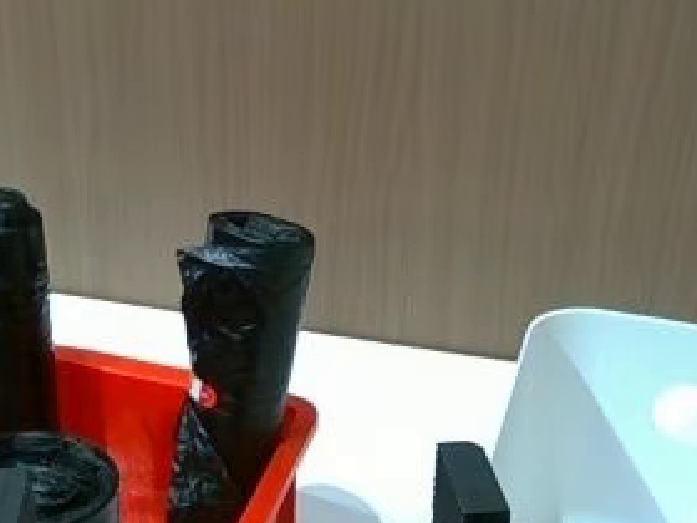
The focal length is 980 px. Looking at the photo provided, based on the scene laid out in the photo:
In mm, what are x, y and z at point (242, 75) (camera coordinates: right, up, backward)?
(-66, 115, -599)

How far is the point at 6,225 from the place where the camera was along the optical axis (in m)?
0.419

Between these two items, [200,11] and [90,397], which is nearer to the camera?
[90,397]

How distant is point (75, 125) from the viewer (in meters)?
0.633

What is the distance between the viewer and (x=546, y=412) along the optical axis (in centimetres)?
46.8

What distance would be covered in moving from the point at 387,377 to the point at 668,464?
0.627 feet

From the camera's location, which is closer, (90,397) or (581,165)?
(90,397)

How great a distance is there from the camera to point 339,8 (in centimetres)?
57.1

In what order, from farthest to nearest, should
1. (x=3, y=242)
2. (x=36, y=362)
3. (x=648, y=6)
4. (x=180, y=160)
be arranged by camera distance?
(x=180, y=160) > (x=648, y=6) > (x=36, y=362) > (x=3, y=242)

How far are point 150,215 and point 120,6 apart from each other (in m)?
0.142

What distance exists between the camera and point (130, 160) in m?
0.637

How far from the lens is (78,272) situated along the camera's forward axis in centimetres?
68.3

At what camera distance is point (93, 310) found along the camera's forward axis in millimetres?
675

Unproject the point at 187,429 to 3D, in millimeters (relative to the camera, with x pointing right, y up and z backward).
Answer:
(-71, -73, -431)

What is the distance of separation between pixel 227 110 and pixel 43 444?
37.1 centimetres

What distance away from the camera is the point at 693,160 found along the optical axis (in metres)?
0.576

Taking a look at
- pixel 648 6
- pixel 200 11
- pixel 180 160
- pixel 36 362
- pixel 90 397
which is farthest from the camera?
pixel 180 160

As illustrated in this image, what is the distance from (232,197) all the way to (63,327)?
0.480 ft

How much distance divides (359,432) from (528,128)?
200 mm

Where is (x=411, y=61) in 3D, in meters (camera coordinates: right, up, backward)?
(0.036, 0.118, -0.578)

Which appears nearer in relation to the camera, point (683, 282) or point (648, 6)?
point (648, 6)

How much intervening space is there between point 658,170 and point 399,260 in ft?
0.528

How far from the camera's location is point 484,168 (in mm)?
599
